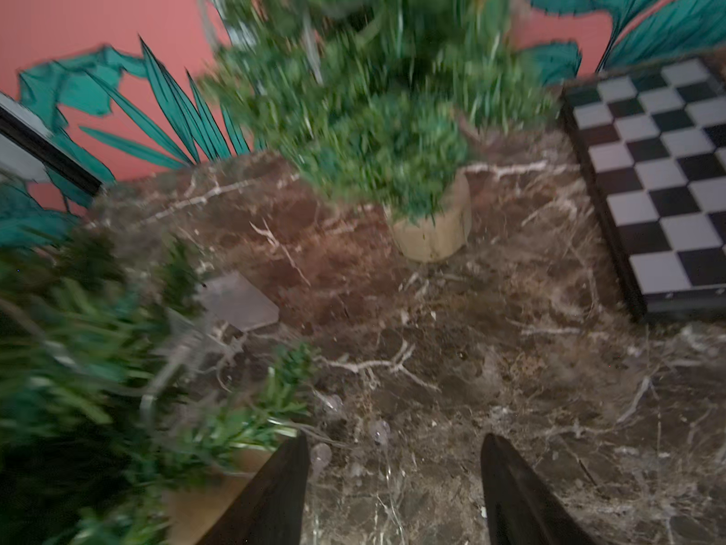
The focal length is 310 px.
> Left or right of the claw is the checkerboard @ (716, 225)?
right
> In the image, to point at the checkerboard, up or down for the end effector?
up
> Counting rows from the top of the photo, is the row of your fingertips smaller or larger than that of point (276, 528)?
smaller
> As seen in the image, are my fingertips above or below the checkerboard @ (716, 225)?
below
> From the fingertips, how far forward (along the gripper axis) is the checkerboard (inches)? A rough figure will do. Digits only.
7
